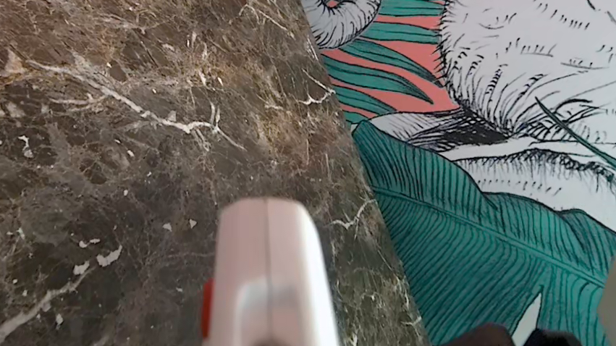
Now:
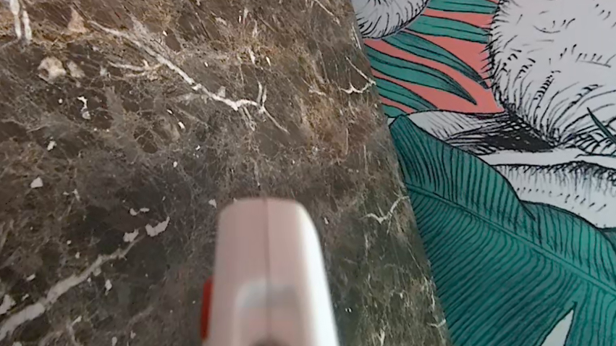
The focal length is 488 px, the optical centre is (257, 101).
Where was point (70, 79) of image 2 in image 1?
[10, 120]
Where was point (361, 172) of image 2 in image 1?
[324, 181]
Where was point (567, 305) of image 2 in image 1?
[534, 289]
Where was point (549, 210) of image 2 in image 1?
[510, 198]
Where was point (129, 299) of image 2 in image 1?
[83, 331]
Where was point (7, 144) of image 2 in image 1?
out of view
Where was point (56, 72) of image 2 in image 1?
out of view
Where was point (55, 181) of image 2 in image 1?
out of view
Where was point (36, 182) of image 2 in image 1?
out of view
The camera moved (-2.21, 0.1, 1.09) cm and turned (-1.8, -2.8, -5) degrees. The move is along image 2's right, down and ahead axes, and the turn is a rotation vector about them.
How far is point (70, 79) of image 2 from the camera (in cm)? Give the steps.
Same point in image 1: (10, 120)
Lens distortion: small
Corrected for the turn = (10, 120) rotated by (1.8, 2.8, 5) degrees = (39, 84)
Parallax in x = 39 - 70 = -31 px
Pixels from centre = 39 - 257 = -218 px
Depth = (focal length * move right - pixels from centre * move ahead) / parallax = (488 * (-2.21) - (-218) * 1.09) / (-31) = (-1078.48 - (-237.62)) / (-31) = -840.86 / (-31) = 27.1 cm
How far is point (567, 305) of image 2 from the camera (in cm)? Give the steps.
Same point in image 1: (534, 289)
Lens distortion: small, but non-square pixels can throw off triangulation
Estimated depth ≈ 69.4 cm
